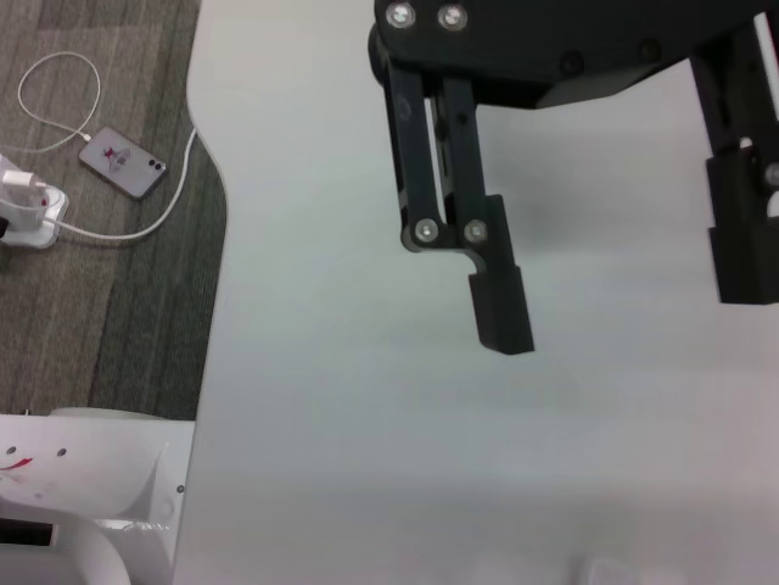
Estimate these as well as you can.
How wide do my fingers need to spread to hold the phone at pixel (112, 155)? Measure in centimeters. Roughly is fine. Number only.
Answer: 7
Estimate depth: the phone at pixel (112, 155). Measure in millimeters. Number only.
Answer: 1199
